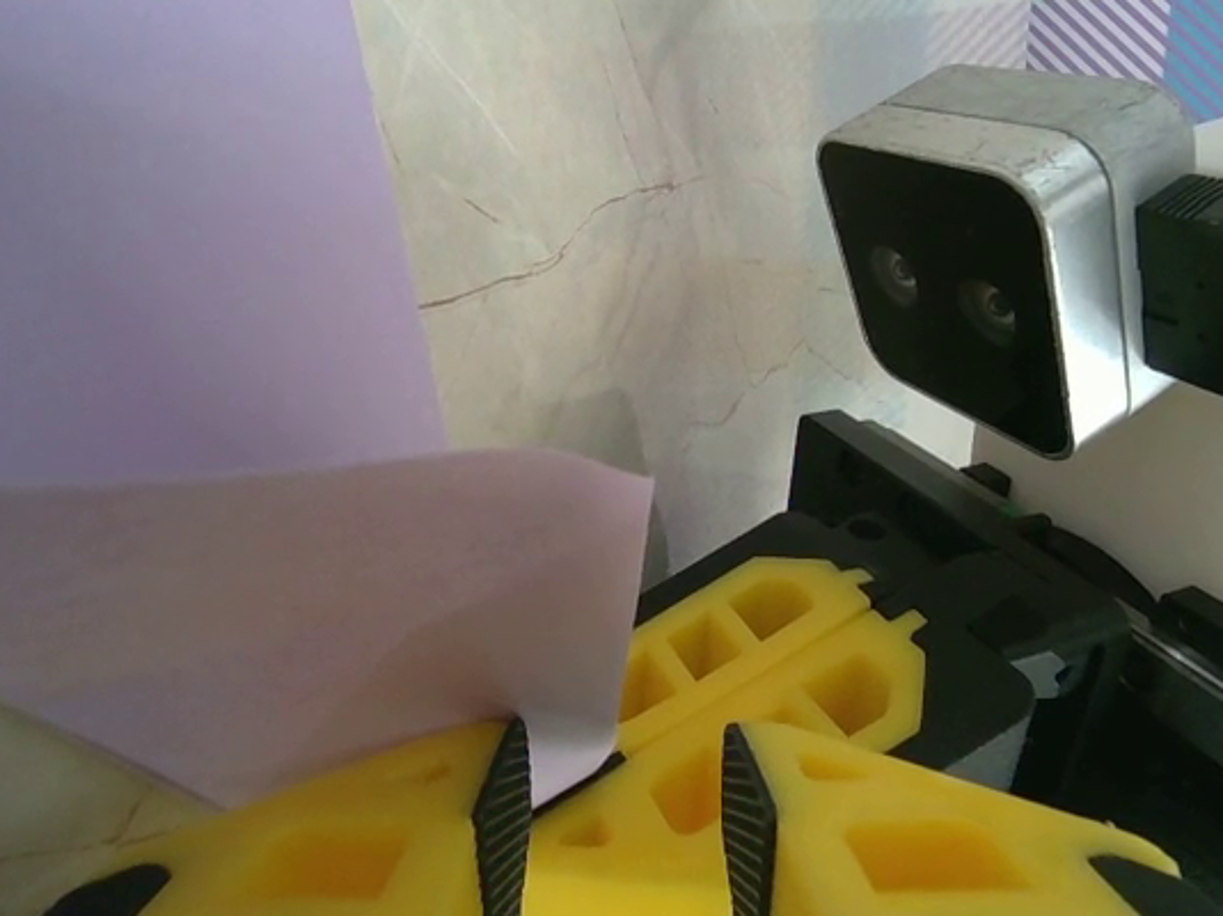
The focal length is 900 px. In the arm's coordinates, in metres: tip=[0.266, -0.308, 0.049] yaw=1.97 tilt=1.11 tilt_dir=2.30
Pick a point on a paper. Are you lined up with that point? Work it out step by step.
Paper: pixel (259, 630)
Spot straight below the gripper: (442, 720)
Error right in the image ~ -0.018 m
Error up in the image ~ 0.015 m
Image right, in the arm's axes = (cos(yaw), sin(yaw)) = (cos(1.97), sin(1.97)) = (-0.389, 0.921)
Image up, in the arm's axes = (-sin(yaw), cos(yaw)) = (-0.921, -0.389)
Move = error right * image right + error up * image up = -0.018 * (-0.389, 0.921) + 0.015 * (-0.921, -0.389) = (-0.007, -0.022) m
New position = tip + move = (0.266, -0.308) + (-0.007, -0.022) = (0.259, -0.330) m
Distance to move = sqrt((-0.007)**2 + (-0.022)**2) = 0.023 m
Lined up (within 0.02 m)? 0.023 >= 0.02, so no
